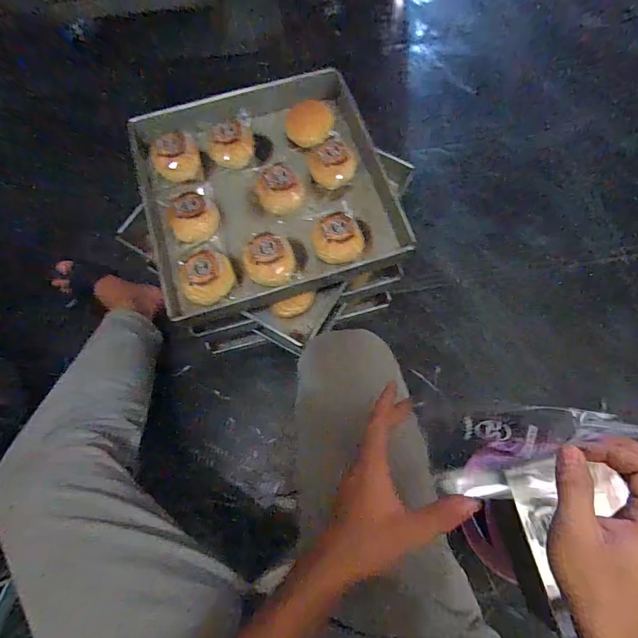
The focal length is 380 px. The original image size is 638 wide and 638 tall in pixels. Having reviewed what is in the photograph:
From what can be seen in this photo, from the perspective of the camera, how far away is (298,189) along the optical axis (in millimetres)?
687

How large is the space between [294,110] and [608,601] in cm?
80.1

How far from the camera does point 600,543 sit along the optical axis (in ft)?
0.905

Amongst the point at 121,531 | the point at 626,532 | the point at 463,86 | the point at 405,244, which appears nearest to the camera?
the point at 626,532

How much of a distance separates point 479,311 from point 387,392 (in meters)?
0.596

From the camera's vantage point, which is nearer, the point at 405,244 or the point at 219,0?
the point at 405,244

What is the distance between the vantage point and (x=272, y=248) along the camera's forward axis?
0.635 m

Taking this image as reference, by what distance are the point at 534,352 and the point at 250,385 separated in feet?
2.087

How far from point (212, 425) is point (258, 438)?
0.101 m

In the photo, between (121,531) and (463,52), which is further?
(463,52)

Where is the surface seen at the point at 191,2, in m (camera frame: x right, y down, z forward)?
(-0.301, -0.747, 0.909)

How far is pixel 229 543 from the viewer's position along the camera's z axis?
2.462 feet

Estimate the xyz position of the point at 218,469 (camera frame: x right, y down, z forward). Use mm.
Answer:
(-209, 311, 797)

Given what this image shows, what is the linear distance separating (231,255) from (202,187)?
0.145 metres

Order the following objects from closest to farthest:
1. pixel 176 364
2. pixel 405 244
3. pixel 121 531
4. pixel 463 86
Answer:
pixel 121 531 < pixel 405 244 < pixel 176 364 < pixel 463 86

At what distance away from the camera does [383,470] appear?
0.349 m

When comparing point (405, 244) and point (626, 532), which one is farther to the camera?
point (405, 244)

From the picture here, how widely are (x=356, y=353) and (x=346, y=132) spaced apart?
1.414 feet

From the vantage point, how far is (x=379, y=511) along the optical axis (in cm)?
33.5

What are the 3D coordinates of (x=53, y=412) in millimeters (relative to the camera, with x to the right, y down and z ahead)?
(-397, 139, 576)

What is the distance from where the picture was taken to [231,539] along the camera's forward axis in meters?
0.754

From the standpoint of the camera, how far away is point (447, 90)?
3.536ft

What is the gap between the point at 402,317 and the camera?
0.930m
